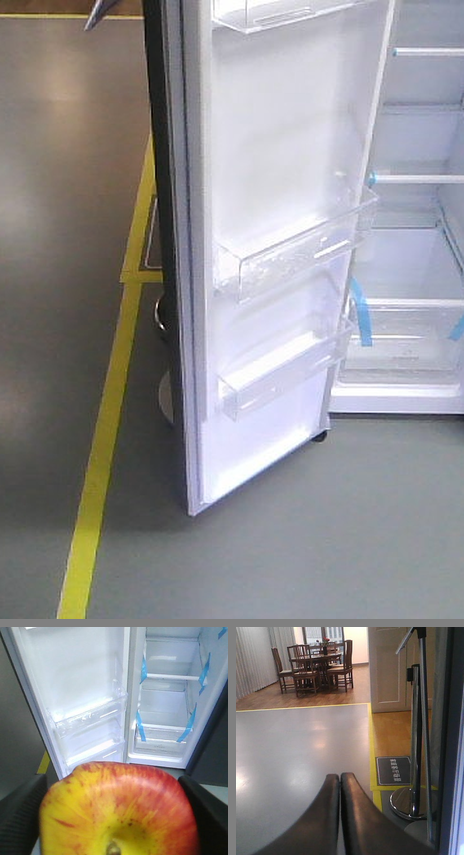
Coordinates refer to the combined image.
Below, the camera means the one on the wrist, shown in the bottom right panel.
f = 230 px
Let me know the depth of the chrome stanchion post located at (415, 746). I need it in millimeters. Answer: Approximately 1305 mm.
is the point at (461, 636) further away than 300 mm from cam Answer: yep
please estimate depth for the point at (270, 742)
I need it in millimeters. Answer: I'd say 2569 mm.
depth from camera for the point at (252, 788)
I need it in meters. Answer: The point at (252, 788) sits about 1.748 m away.
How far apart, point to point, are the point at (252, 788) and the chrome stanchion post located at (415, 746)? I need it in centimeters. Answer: roughly 122.2 cm
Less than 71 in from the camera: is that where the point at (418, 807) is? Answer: yep
